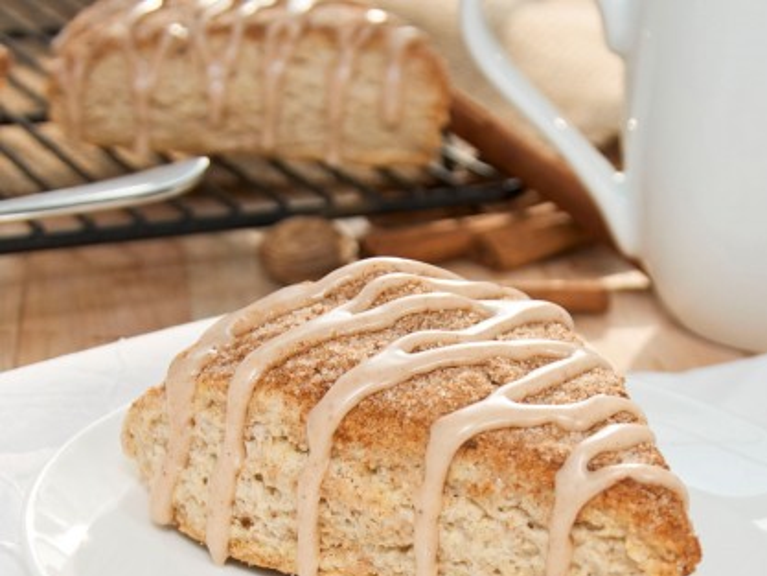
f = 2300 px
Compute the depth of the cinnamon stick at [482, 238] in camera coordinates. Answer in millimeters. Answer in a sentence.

The cinnamon stick at [482, 238] lies at roughly 692 mm from the camera.

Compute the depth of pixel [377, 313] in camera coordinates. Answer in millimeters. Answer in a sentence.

Pixel [377, 313] lies at roughly 495 mm from the camera.

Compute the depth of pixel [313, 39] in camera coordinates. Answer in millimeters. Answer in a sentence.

Pixel [313, 39] lies at roughly 731 mm from the camera.

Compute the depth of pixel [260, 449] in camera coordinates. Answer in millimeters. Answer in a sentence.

Pixel [260, 449] lies at roughly 484 mm from the camera.

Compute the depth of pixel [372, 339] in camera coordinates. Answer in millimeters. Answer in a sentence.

Pixel [372, 339] lies at roughly 490 mm from the camera.

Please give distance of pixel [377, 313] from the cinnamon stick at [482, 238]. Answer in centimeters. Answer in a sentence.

From pixel [377, 313] to the cinnamon stick at [482, 238] it is 20.2 cm.

